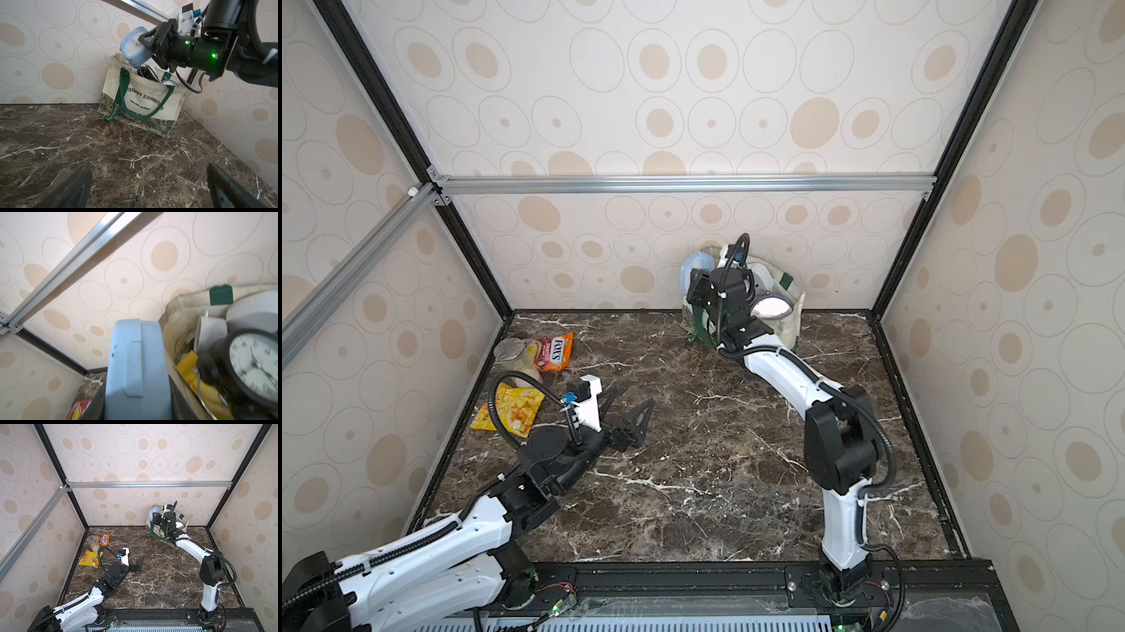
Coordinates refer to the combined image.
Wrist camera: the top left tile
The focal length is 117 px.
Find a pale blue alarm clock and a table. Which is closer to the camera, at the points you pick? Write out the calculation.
Pale blue alarm clock: at (132, 48), depth ≈ 28.8 cm
Table: at (56, 144), depth ≈ 34.1 cm
Comparison: 28.8 < 34.1
Closer: pale blue alarm clock
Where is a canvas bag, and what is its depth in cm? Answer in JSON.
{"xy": [146, 100], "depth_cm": 41.8}
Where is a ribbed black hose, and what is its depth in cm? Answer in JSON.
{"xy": [254, 21], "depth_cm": 16.9}
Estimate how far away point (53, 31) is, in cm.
39.1
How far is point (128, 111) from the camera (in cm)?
43.0
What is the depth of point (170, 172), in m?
0.39
